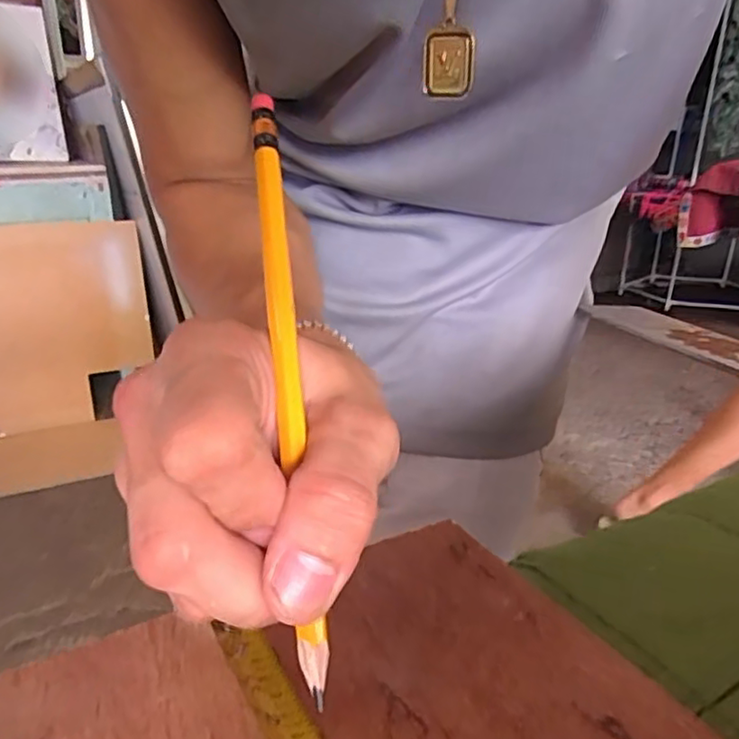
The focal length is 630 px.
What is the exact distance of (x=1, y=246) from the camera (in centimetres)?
186.6

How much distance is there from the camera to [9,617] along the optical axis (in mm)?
1203

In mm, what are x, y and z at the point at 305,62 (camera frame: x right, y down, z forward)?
(-29, -140, 287)

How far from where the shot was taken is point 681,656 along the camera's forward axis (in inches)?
6.42

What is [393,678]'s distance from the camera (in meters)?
0.15

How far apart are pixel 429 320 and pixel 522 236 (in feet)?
0.27

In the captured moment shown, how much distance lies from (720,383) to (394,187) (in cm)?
227.1

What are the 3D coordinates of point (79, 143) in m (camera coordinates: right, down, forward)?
(-1.037, -0.808, 2.252)

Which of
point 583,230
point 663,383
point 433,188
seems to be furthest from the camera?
point 663,383

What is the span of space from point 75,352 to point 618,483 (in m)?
1.68

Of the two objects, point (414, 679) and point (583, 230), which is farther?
point (583, 230)

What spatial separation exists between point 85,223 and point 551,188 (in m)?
1.91

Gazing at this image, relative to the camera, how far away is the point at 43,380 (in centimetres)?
197.6

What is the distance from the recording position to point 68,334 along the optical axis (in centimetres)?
199.6

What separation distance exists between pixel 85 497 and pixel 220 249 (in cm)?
137.5

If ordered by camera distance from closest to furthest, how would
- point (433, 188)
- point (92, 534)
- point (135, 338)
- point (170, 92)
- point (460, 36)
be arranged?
point (460, 36)
point (170, 92)
point (433, 188)
point (92, 534)
point (135, 338)

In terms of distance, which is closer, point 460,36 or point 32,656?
point 460,36

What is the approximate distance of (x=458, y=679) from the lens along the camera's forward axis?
0.508 feet

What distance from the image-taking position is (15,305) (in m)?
1.92

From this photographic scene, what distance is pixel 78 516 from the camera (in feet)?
4.70

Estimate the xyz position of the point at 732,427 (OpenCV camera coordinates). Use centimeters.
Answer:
(71.7, 11.5, 124.3)

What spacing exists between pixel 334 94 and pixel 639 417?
1989mm

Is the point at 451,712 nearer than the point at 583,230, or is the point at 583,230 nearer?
the point at 451,712
